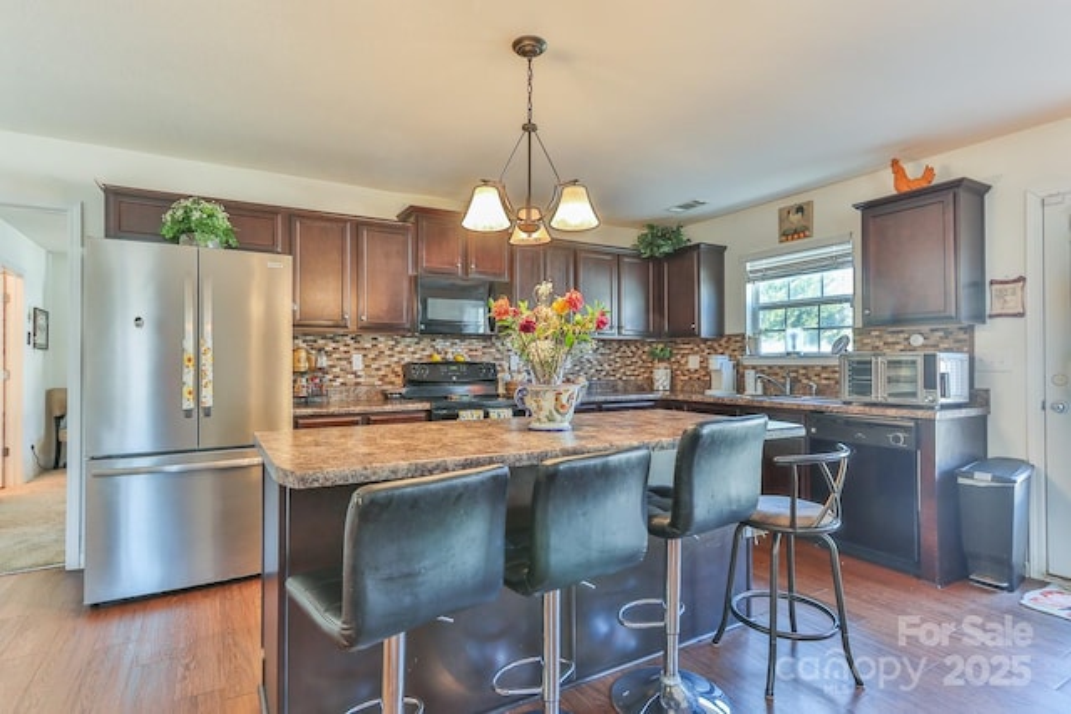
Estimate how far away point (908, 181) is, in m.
3.494
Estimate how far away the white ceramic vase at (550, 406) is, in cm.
215.4
